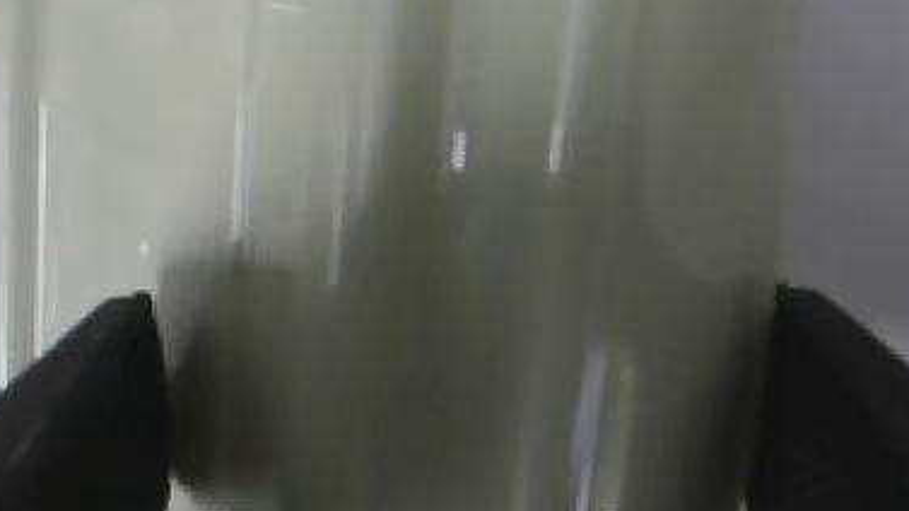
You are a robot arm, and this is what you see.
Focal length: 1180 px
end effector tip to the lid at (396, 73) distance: 3.7cm
